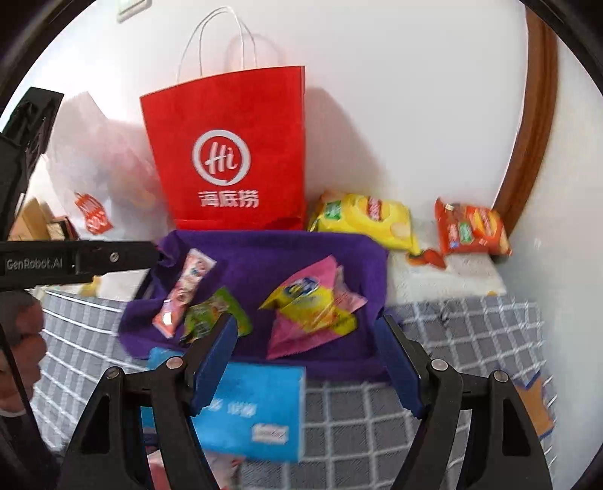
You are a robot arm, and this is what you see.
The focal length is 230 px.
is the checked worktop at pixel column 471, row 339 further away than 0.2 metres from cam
Yes
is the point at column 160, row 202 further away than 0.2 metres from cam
Yes
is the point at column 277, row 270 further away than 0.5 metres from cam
No
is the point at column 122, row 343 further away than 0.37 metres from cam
No
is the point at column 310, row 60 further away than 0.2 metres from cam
Yes
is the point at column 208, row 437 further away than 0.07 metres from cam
Yes
